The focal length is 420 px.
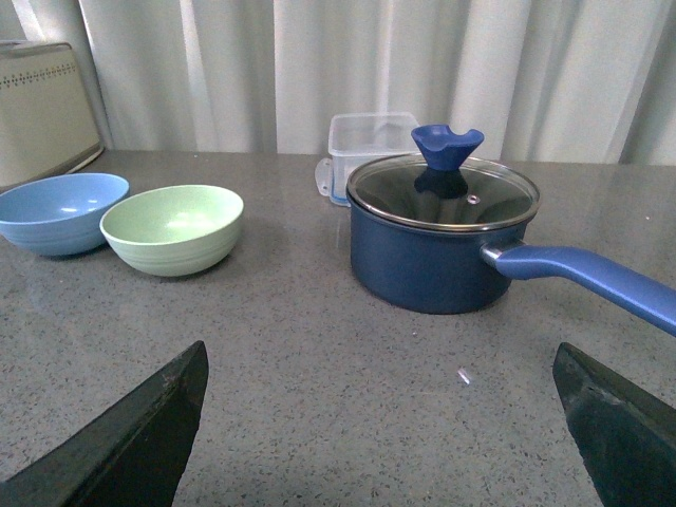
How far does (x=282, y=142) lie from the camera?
0.751m

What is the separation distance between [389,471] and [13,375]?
0.919 ft

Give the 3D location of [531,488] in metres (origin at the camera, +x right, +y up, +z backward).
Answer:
(0.109, -0.130, -0.235)

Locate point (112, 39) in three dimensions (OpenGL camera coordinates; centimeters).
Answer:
(-36.5, 35.4, -67.2)

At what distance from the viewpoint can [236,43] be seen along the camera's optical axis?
67.4cm

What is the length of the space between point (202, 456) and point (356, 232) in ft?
0.717

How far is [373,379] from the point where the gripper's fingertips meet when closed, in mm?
215

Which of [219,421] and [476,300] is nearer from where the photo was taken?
[219,421]

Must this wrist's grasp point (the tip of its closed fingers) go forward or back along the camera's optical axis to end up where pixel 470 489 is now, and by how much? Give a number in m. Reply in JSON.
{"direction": "forward", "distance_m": 0.134}

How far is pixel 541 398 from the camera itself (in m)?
0.290

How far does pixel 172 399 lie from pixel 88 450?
0.018 meters

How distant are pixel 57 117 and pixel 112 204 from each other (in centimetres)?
33.9

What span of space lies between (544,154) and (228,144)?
0.564m

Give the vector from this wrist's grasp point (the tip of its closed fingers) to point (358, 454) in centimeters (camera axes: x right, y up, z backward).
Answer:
(0.4, -9.6, -15.3)

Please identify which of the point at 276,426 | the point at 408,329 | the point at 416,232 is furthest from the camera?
the point at 408,329

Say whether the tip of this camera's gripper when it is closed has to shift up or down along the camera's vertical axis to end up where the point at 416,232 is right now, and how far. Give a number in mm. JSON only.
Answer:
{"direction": "up", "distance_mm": 42}

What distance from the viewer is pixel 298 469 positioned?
0.245 metres

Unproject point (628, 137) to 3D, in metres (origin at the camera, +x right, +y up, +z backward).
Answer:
(0.515, 0.214, -0.738)

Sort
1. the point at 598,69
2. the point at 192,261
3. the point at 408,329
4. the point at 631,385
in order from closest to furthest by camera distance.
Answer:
the point at 631,385 < the point at 408,329 < the point at 192,261 < the point at 598,69

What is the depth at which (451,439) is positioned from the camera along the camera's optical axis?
0.262 metres

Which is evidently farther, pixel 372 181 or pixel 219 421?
pixel 372 181

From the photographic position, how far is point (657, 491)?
0.237ft

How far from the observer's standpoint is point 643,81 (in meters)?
0.661

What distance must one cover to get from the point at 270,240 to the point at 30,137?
409 mm

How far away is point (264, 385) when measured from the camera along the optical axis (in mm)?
300

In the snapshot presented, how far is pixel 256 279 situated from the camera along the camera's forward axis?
414 mm
